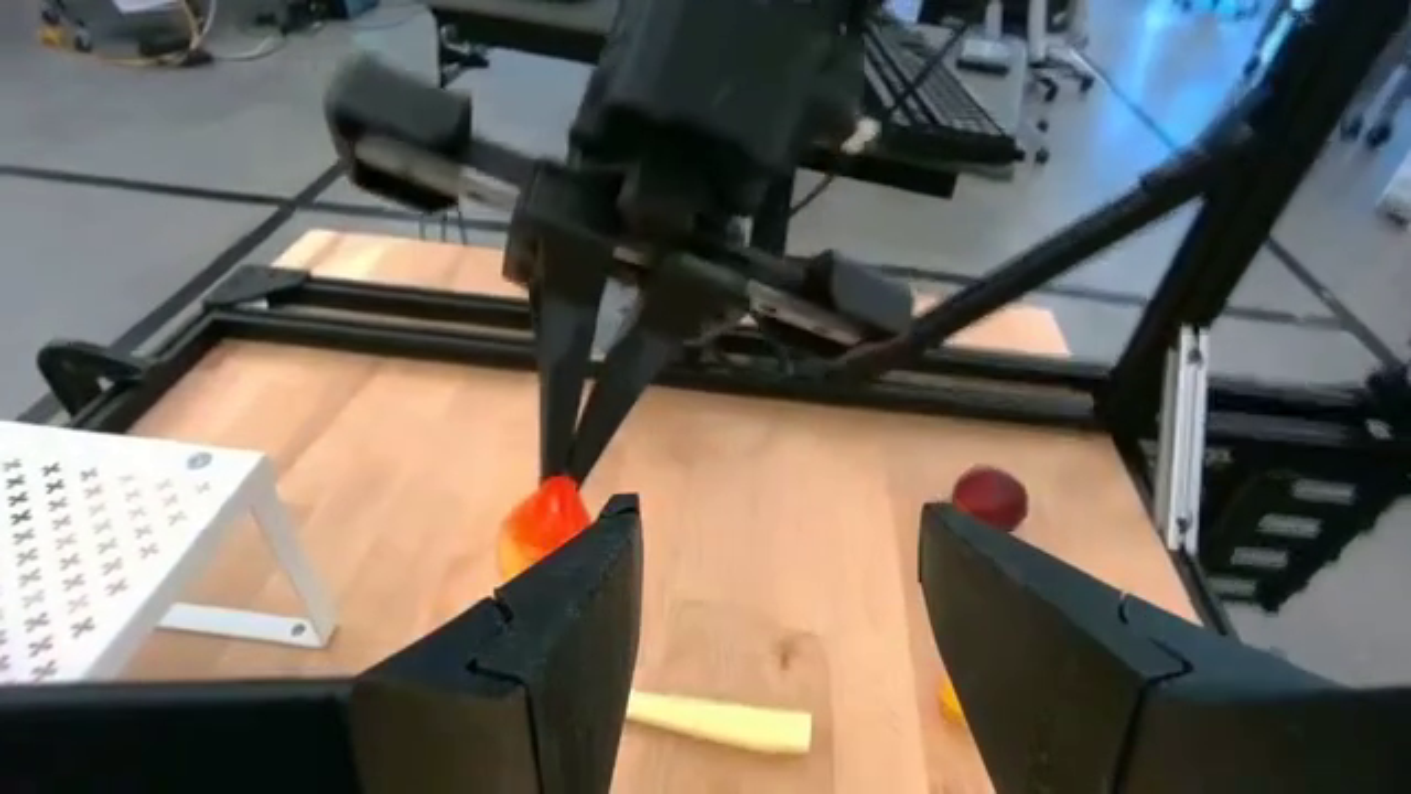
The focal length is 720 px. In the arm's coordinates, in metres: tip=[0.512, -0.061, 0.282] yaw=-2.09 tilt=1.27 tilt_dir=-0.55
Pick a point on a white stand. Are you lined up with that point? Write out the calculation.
White stand: at (122, 519)
Where the gripper would land if lowered vertically: below the image
Gap right in the image ≈ -0.227 m
Gap up in the image ≈ 0.115 m
Image right, in the arm's axes = (cos(yaw), sin(yaw)) = (cos(-2.09), sin(-2.09)) = (-0.496, -0.868)
Image up, in the arm's axes = (-sin(yaw), cos(yaw)) = (0.868, -0.496)
Move = gap right · image right + gap up · image up = -0.227 · (-0.496, -0.868) + 0.115 · (0.868, -0.496) = (0.212, 0.140) m
Target = tip + move = (0.512, -0.061) + (0.212, 0.140) = (0.724, 0.079) m
Length of the move = √(0.212² + 0.140²) = 0.254 m
Lined up (within 0.02 m)? 0.254 ≥ 0.02, so no
